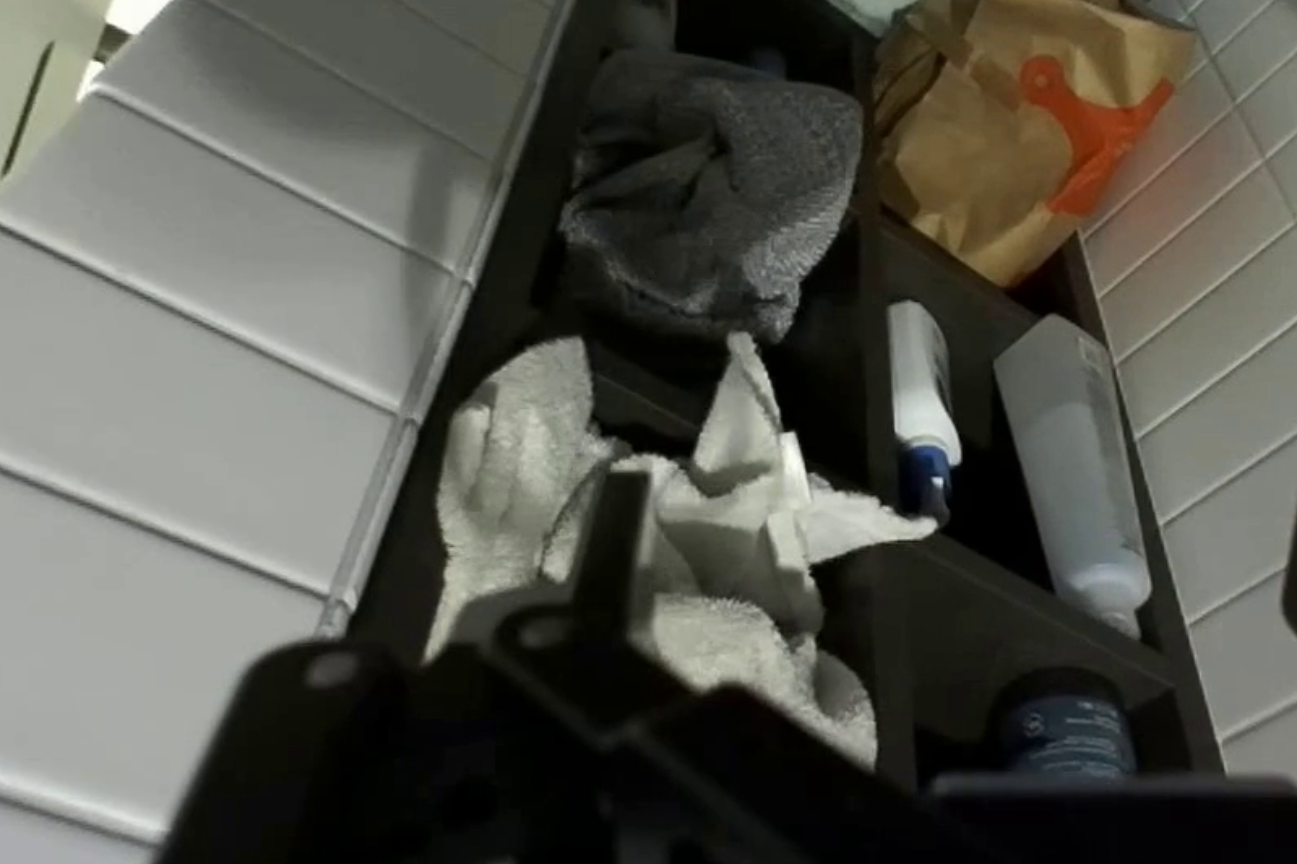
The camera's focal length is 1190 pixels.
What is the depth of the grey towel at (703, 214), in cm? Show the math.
Physical size ≈ 15.3 cm
Endpoints: (676, 333), (738, 67)
Size in pixels = √((738 − 676)² + (333 − 67)²) = 273 px
Depth = focal length × physical size / size in pixels = 1190 × 15.3 / 273 = 66.7 cm
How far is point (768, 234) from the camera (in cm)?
62.0
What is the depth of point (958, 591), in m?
0.55
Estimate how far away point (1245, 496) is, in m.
0.65
